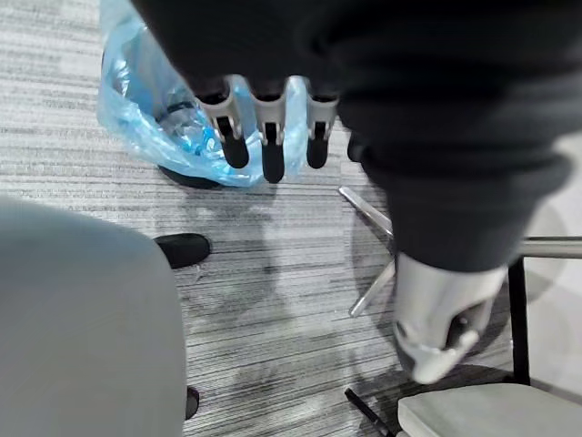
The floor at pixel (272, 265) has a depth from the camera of 625 millimeters.
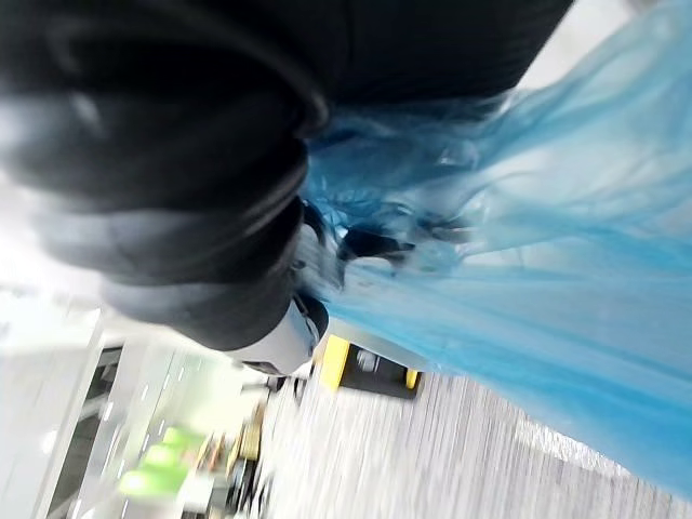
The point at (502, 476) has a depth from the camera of 891 millimeters.
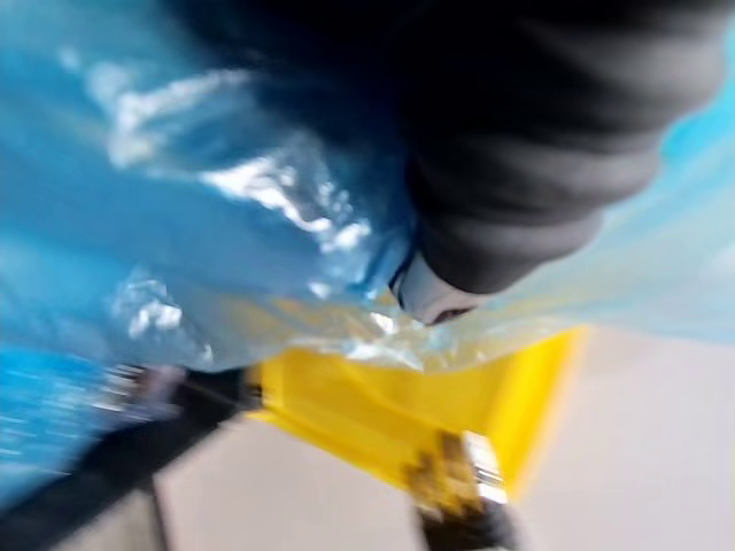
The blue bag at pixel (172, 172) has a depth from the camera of 73 millimeters.
